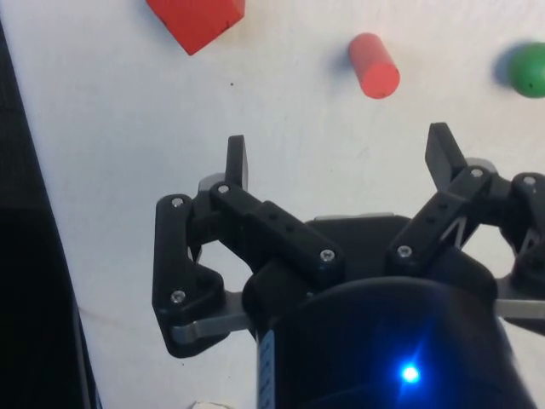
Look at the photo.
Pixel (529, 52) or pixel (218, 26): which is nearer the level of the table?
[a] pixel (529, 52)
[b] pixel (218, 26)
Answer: a
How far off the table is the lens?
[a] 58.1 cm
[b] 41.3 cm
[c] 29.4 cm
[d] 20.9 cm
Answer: b
